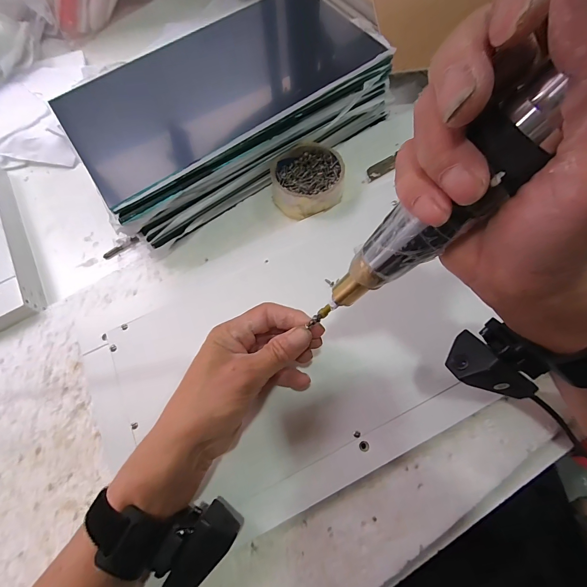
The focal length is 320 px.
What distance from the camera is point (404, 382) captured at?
301mm

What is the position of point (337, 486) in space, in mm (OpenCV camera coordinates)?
(38, 166, 274)

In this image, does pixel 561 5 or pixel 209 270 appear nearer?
pixel 561 5

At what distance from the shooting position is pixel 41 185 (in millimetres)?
457

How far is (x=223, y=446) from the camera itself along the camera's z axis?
0.243m

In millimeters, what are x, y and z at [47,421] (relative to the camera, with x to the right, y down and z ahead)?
(-242, 126, 315)

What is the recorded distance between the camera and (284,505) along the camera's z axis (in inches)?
10.70

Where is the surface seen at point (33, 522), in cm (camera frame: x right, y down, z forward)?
(-23.3, 20.5, 28.6)

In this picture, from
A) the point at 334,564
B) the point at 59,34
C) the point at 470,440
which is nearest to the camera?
the point at 334,564

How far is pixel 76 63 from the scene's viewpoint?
52.7cm

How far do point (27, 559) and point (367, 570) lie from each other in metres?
0.291

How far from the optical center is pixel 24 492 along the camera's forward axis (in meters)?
0.294

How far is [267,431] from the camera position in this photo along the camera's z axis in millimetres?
289

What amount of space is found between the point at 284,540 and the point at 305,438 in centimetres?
8.2

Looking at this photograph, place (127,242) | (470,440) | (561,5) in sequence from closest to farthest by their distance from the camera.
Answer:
1. (561,5)
2. (470,440)
3. (127,242)

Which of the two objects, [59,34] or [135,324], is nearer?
[135,324]

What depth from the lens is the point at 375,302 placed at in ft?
1.059

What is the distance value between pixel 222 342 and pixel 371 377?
14.6 cm

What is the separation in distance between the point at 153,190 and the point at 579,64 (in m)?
0.322

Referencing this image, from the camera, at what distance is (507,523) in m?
0.344

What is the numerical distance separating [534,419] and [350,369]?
0.178m

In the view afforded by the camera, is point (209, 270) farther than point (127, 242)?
No

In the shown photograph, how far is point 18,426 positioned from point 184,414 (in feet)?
0.725
